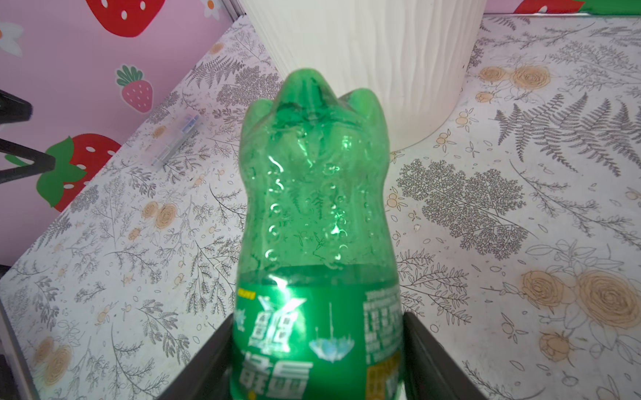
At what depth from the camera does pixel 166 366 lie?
0.28 m

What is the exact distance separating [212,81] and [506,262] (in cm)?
56.7

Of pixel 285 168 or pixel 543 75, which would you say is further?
pixel 543 75

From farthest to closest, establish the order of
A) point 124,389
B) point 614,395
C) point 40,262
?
point 40,262, point 124,389, point 614,395

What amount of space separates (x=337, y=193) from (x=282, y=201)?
17 millimetres

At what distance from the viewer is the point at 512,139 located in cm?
26.8

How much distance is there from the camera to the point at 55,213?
508 mm

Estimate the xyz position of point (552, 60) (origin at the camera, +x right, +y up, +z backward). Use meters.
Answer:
(0.288, 0.163, -0.295)

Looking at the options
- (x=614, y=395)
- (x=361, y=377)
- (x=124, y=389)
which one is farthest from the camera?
(x=124, y=389)

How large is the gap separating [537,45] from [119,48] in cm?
73.2

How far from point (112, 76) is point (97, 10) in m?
0.11

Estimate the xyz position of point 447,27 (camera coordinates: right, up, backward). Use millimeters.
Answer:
(100, 128, -187)

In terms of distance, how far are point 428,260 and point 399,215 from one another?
5.2cm

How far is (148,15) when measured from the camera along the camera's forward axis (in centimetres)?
51.6

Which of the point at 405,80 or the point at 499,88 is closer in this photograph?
the point at 405,80

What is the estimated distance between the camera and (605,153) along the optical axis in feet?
0.77

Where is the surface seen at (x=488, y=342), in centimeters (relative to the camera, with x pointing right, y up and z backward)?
(13.5, -10.7, -20.2)

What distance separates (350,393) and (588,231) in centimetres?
27.0

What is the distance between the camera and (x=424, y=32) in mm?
181

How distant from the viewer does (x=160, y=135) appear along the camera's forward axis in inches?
18.88

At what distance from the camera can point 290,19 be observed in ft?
0.58

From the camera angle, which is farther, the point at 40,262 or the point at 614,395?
the point at 40,262

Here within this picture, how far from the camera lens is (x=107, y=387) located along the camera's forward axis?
285 millimetres
